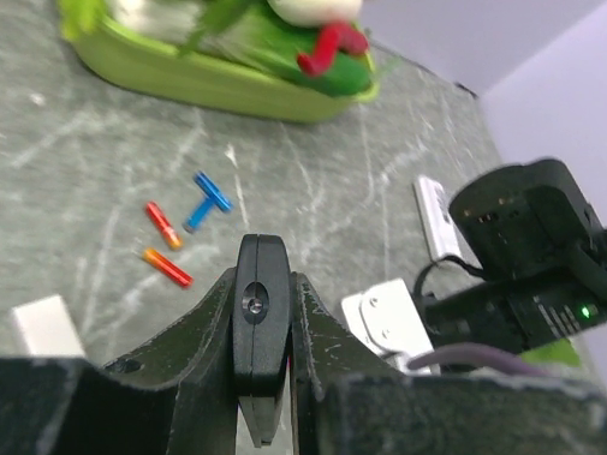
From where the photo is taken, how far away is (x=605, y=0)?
0.81 metres

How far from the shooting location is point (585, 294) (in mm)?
295

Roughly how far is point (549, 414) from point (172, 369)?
0.186 ft

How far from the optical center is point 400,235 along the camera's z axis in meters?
0.58

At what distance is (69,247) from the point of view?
1.089ft

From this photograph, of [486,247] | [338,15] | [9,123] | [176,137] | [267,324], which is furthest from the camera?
[176,137]

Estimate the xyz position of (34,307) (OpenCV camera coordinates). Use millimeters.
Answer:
(-163, 49, 277)

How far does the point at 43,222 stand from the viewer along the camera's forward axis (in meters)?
0.33

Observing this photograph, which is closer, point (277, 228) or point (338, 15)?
point (338, 15)

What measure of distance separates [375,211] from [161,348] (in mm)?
503

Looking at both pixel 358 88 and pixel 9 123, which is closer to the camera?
pixel 9 123

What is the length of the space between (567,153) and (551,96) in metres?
0.11

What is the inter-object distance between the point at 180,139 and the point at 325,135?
0.669ft

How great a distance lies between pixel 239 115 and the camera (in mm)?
506

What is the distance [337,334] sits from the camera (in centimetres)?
9.5

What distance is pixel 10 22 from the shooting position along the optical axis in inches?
15.24

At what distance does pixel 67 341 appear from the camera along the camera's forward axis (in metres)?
0.28

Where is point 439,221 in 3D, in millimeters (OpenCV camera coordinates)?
(175, -8, 613)

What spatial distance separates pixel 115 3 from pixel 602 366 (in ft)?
2.73

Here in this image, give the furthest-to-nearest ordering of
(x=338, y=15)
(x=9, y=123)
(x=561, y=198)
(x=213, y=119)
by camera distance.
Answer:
(x=213, y=119)
(x=338, y=15)
(x=9, y=123)
(x=561, y=198)

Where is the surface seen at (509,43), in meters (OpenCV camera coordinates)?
(0.376, -0.337, 0.865)

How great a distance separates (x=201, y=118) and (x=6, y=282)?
24.3cm

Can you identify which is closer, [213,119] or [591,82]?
[213,119]
